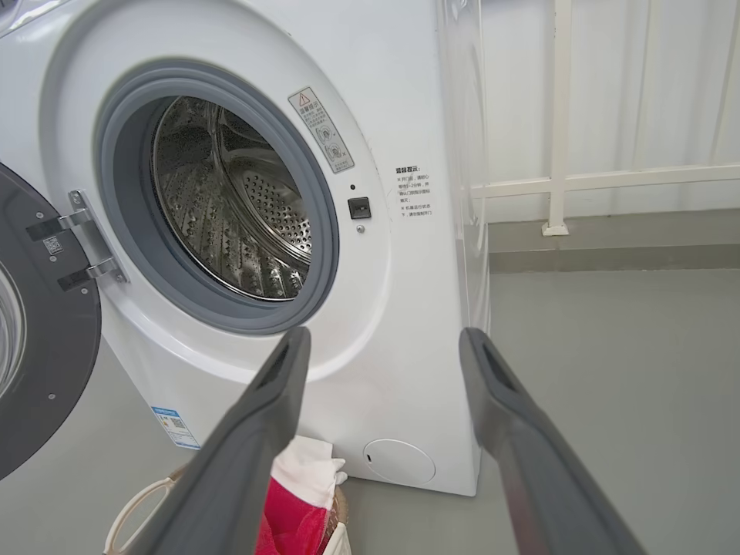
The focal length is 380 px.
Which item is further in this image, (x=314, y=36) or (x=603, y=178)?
(x=603, y=178)

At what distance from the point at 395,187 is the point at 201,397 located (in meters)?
0.458

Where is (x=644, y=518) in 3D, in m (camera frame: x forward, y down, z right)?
(0.448, 0.295, 0.336)

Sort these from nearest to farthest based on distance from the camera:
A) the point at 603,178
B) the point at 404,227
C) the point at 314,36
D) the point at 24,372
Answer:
the point at 314,36
the point at 404,227
the point at 24,372
the point at 603,178

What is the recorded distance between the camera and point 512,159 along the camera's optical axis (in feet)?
3.405

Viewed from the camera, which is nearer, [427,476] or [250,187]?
[427,476]

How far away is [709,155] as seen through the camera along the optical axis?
89.9cm

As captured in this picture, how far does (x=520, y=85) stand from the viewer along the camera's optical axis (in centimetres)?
94.9

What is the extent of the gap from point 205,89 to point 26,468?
0.905 m

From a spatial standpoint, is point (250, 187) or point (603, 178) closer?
point (250, 187)

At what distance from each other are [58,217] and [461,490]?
61.2 centimetres

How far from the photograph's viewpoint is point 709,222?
3.174ft

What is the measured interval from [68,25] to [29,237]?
9.34 inches

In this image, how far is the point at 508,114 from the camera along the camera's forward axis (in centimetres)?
98.7

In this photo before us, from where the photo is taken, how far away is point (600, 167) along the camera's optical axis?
3.225 feet

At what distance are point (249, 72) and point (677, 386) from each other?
2.534ft

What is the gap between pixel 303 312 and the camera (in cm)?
44.9

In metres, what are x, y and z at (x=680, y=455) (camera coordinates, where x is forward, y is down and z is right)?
(0.510, 0.248, 0.431)

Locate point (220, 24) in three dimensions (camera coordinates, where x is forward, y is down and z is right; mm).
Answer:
(313, -215, -127)

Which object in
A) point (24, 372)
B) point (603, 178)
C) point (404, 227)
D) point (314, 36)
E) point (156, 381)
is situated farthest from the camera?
point (603, 178)

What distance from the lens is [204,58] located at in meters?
0.335

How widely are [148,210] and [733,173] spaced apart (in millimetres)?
1237

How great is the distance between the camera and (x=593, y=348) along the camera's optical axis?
0.736 metres
